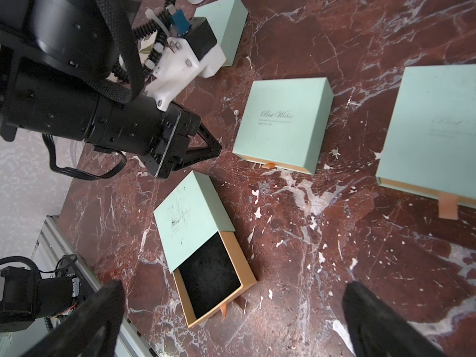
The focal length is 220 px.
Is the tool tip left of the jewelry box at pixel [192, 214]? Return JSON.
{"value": false}

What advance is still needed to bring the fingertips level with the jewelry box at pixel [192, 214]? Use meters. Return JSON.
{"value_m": 0.166}

